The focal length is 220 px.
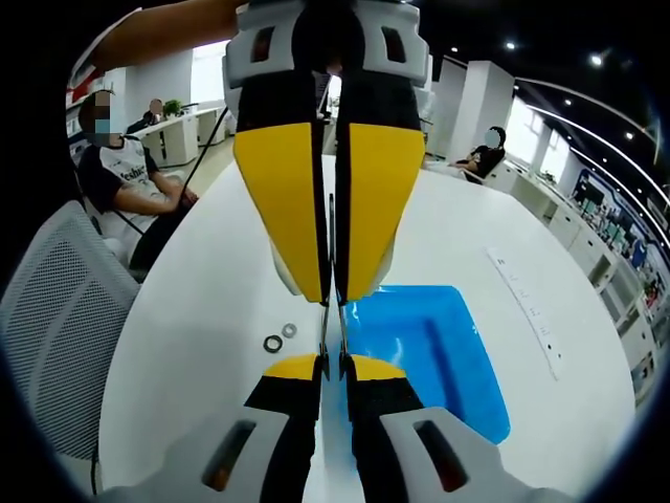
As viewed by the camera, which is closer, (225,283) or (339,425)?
(339,425)

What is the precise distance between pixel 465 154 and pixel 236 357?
4.328 m

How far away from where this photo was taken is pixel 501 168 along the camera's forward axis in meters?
2.349

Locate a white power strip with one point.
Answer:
[529, 304]

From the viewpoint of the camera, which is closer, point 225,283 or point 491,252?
point 225,283

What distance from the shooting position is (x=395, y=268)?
30.0 cm

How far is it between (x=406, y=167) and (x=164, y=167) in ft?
12.854

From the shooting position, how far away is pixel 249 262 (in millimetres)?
270

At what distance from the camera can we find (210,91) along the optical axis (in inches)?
116.34

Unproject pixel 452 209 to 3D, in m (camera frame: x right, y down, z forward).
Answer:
(0.289, -0.118, 0.494)

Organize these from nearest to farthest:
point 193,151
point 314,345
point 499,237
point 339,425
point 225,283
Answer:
1. point 339,425
2. point 314,345
3. point 225,283
4. point 499,237
5. point 193,151

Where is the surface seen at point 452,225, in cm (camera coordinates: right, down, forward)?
(24.6, -6.5, 42.4)

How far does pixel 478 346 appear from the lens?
0.158 metres

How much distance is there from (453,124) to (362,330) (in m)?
4.931

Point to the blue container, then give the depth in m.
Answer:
[429,335], 0.219 m

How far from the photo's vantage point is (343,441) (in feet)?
0.435

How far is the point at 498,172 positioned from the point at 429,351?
3.451 meters

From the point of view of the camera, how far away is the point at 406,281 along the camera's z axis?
28.4 cm

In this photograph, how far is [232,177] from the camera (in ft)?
1.530

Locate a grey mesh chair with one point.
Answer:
(63,315)
